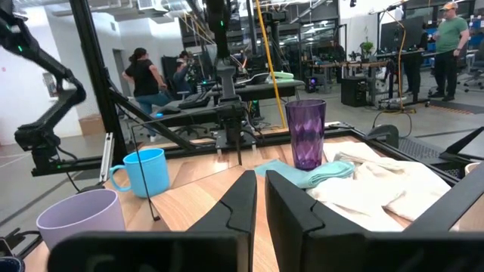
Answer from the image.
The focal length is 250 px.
<question>Which side of the gripper, right or left, faces away from the purple tumbler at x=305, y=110 in the camera image?</question>
<answer>left</answer>
<question>From the camera's perspective, should a hand pushing the purple tumbler sideways away from the gripper start on its left or right side?</question>
<answer>left</answer>
